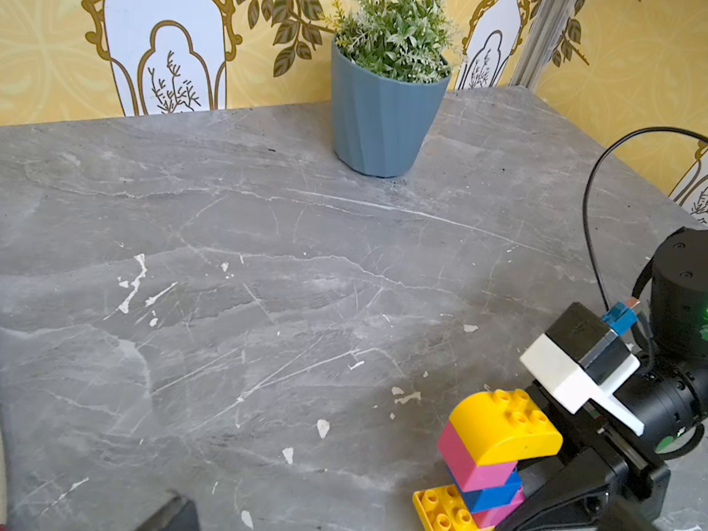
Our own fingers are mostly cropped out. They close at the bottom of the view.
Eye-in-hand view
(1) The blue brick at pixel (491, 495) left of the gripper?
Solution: No
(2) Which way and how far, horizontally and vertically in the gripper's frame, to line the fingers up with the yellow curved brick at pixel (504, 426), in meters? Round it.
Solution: The gripper should go 0.06 meters right and 0.07 meters down.
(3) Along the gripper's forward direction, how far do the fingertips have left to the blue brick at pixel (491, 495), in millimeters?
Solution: 97 millimeters ahead.
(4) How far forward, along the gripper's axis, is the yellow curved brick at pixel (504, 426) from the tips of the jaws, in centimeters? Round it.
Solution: Still 10 centimeters.
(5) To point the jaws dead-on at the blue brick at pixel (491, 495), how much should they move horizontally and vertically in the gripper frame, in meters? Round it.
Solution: Aligning the claw with the blue brick at pixel (491, 495) in the gripper's own frame takes 0.06 meters right and 0.12 meters down.
